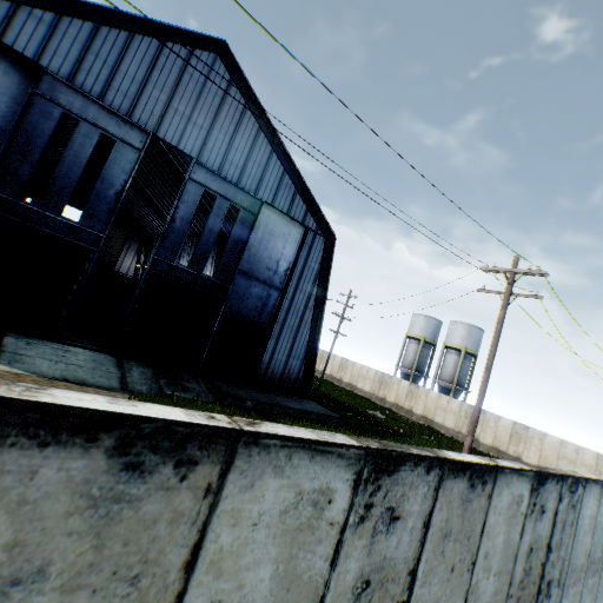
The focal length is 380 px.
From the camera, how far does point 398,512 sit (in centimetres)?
342

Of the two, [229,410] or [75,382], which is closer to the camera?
[75,382]

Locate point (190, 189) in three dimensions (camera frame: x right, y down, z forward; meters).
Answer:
(-5.79, -5.91, 19.22)

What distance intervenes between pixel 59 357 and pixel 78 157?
8564mm

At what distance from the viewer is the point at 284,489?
8.44ft

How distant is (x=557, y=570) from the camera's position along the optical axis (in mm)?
6399

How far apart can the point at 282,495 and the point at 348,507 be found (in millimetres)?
705

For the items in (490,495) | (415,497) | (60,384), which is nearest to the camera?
(415,497)

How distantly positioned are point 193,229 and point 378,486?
43.7 metres

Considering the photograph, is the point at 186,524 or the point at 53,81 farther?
the point at 53,81

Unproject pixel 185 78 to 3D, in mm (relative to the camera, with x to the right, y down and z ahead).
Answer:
(-5897, -11391, 18352)

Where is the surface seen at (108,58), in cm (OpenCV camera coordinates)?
(-869, -1102, 1625)

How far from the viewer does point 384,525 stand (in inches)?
131

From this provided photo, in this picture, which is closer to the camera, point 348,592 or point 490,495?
point 348,592

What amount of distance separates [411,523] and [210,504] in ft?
7.15

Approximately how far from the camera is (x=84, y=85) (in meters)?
15.9

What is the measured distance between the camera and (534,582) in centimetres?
576

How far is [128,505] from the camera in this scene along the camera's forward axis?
1.96 meters

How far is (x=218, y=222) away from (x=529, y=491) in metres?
18.4

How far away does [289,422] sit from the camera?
18.3m

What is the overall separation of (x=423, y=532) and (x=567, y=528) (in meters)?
4.50

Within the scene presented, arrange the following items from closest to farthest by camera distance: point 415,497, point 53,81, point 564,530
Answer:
point 415,497 → point 564,530 → point 53,81

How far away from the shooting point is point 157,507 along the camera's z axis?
6.73 ft
